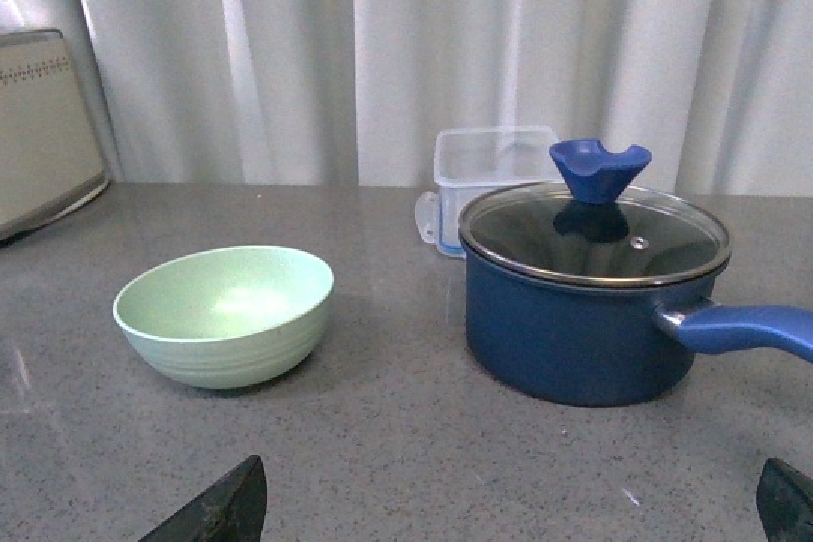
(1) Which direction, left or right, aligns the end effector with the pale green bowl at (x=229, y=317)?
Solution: Left for the pale green bowl at (x=229, y=317).
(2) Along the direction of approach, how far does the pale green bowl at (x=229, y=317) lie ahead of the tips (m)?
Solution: 0.304m from the fingertips.
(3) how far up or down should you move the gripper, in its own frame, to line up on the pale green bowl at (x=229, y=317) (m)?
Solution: The gripper should go 0.132m down.
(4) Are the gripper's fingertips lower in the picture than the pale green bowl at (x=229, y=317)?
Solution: Yes.
